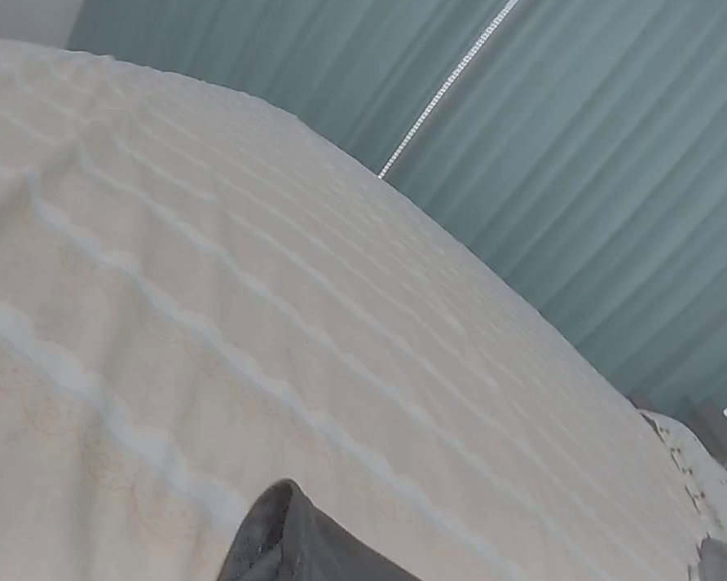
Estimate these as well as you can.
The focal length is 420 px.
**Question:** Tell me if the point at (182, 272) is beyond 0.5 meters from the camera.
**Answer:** No.

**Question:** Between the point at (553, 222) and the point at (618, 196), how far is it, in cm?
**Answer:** Around 25 centimeters, point to point.

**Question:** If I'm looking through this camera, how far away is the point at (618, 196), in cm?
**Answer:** I'd estimate 147 centimeters.

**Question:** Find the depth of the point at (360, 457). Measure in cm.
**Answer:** Around 20 centimeters.

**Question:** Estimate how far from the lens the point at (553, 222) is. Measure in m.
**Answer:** Looks like 1.54 meters.

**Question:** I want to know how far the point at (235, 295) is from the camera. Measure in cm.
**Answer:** Around 25 centimeters.

